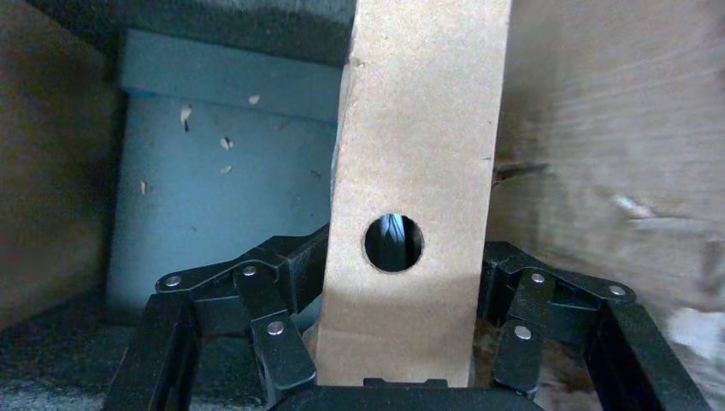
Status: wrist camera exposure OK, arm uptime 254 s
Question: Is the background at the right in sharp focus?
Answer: No, the background on the right is blurry.

Question: Camera-to-spot at pixel (58, 169) range?
Answer: ~0.273 meters

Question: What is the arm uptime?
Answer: 254 seconds

Question: Looking at this photo, what's the depth of the spot seen at (420, 154)?
Answer: ~0.121 meters

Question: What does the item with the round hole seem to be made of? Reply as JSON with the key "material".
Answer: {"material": "cardboard"}

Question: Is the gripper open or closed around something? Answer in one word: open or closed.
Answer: Closed

